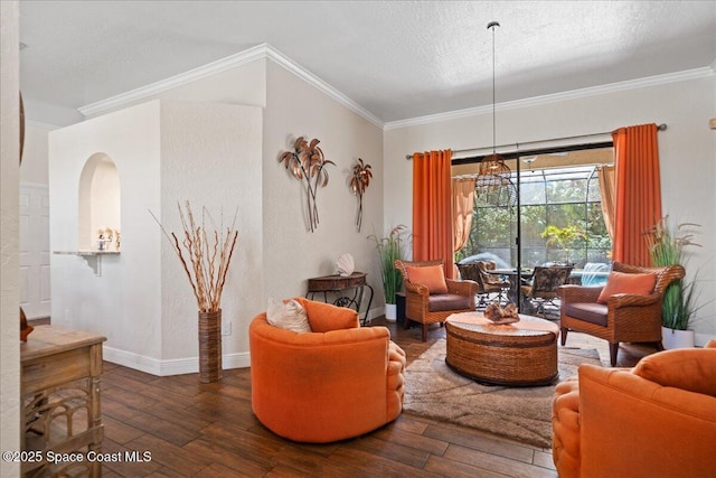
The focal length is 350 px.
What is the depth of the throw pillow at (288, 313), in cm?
230.1
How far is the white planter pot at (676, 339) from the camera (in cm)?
368.4
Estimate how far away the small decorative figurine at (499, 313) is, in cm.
317.4
